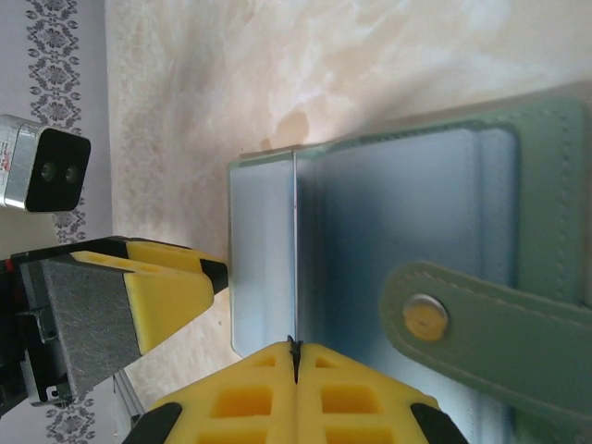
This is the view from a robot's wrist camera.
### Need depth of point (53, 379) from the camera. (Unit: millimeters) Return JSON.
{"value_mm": 159}

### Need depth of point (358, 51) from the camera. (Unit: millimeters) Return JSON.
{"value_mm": 124}

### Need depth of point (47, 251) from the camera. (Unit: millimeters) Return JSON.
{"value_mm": 175}

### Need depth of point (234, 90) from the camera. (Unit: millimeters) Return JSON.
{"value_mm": 203}

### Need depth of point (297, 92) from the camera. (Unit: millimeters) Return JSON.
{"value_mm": 154}

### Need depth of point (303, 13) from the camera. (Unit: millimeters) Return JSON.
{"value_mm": 148}

